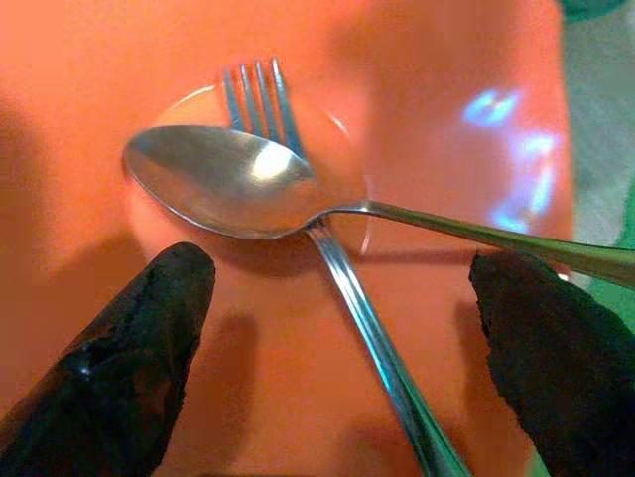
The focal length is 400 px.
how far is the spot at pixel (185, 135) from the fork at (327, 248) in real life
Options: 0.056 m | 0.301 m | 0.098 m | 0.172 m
0.056 m

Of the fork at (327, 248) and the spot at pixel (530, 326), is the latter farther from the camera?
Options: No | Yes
No

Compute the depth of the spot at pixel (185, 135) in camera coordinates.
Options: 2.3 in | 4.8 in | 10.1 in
4.8 in

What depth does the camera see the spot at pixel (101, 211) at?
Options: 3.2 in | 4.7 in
4.7 in

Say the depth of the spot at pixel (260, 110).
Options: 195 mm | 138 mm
138 mm

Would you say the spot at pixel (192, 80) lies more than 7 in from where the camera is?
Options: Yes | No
No

